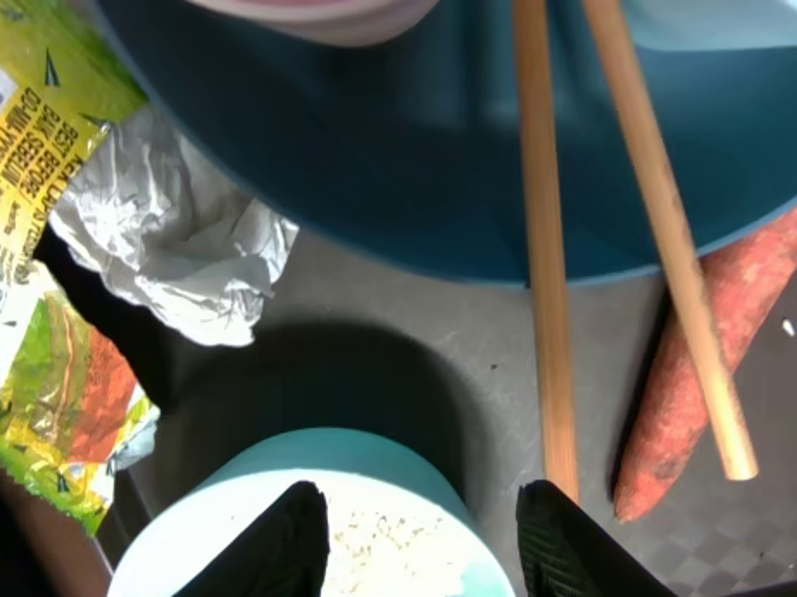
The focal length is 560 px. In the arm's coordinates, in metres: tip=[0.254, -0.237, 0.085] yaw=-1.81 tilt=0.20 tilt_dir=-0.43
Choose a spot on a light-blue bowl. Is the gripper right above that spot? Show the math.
Light-blue bowl: at (340, 458)
Going straight down, the gripper lands at: (403, 344)
Offset right in the picture ≈ -0.018 m
Offset up in the picture ≈ -0.021 m
Picture right, in the arm's axes = (cos(yaw), sin(yaw)) = (cos(-1.81), sin(-1.81)) = (-0.237, -0.972)
Picture up, in the arm's axes = (-sin(yaw), cos(yaw)) = (0.972, -0.237)
Move = offset right * picture right + offset up * picture up = -0.018 * (-0.237, -0.972) + (-0.021) * (0.972, -0.237) = (-0.016, 0.022) m
Goal = tip + move = (0.254, -0.237) + (-0.016, 0.022) = (0.238, -0.215) m
Length of the move = sqrt((-0.016)^2 + 0.022^2) = 0.027 m
Lined up (within 0.02 m)? 0.027 >= 0.02, so no
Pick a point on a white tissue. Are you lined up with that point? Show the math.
White tissue: at (180, 238)
Going straight down, the gripper lands at: (403, 344)
Offset right in the picture ≈ -0.059 m
Offset up in the picture ≈ 0.038 m
Picture right, in the arm's axes = (cos(yaw), sin(yaw)) = (cos(-1.81), sin(-1.81)) = (-0.237, -0.972)
Picture up, in the arm's axes = (-sin(yaw), cos(yaw)) = (0.972, -0.237)
Move = offset right * picture right + offset up * picture up = -0.059 * (-0.237, -0.972) + 0.038 * (0.972, -0.237) = (0.051, 0.048) m
Goal = tip + move = (0.254, -0.237) + (0.051, 0.048) = (0.305, -0.189) m
Length of the move = sqrt(0.051^2 + 0.048^2) = 0.070 m
Lined up (within 0.02 m)? 0.070 >= 0.02, so no
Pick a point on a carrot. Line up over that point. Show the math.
Carrot: at (747, 268)
Going straight down, the gripper lands at: (403, 344)
Offset right in the picture ≈ 0.093 m
Offset up in the picture ≈ 0.031 m
Picture right, in the arm's axes = (cos(yaw), sin(yaw)) = (cos(-1.81), sin(-1.81)) = (-0.237, -0.972)
Picture up, in the arm's axes = (-sin(yaw), cos(yaw)) = (0.972, -0.237)
Move = offset right * picture right + offset up * picture up = 0.093 * (-0.237, -0.972) + 0.031 * (0.972, -0.237) = (0.008, -0.098) m
Goal = tip + move = (0.254, -0.237) + (0.008, -0.098) = (0.262, -0.335) m
Length of the move = sqrt(0.008^2 + (-0.098)^2) = 0.098 m
Lined up to begin with (within 0.02 m)? 0.098 >= 0.02, so no
